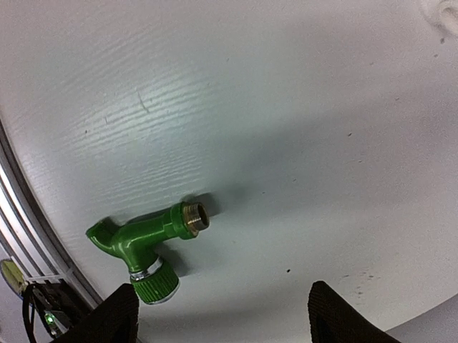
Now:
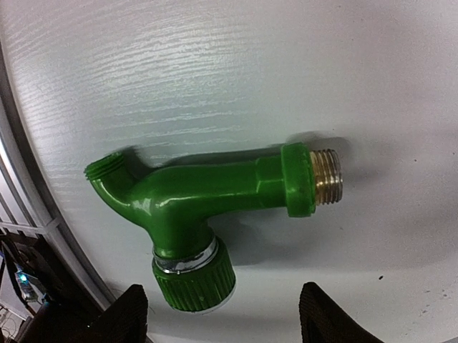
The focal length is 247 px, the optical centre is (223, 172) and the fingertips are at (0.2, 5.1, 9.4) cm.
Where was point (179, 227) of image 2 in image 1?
[137, 254]
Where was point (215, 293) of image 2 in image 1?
[163, 287]
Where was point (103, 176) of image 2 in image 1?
[95, 234]
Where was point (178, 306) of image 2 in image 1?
[146, 299]
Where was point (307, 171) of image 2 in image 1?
[180, 217]
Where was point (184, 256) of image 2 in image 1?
[143, 268]
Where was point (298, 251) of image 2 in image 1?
[214, 260]
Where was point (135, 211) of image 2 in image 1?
[115, 250]
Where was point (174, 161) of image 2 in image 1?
[130, 220]
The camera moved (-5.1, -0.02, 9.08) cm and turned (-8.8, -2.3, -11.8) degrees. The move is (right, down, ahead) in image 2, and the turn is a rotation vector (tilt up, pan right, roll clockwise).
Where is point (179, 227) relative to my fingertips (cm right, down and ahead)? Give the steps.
Same point in image 1: (137, 254)
Lens distortion: too large to triangulate
Depth ≈ 9.2 cm
Right of the camera = (x − centre x) × depth ÷ focal length = (179 − 223) × 9.2 ÷ 247 = -1.6 cm
Down from the camera = (y − centre y) × depth ÷ focal length = (227 − 172) × 9.2 ÷ 247 = 2.0 cm
Offset = (right, down, depth) − fingertips = (-1.6, 2.0, 9.2) − (0.2, 5.1, 9.4) = (-1.8, -3.1, -0.2) cm
Between the fingers? no
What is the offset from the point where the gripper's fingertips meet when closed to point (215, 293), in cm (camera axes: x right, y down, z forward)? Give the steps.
Same point in image 1: (163, 287)
Lens distortion: too large to triangulate
Depth ≈ 10.0 cm
Right of the camera ≈ -0.4 cm
Down from the camera ≈ 5.3 cm
Offset = (right, down, depth) − fingertips = (-0.4, 5.3, 10.0) − (0.2, 5.1, 9.4) = (-0.6, 0.2, 0.6) cm
Between the fingers? yes
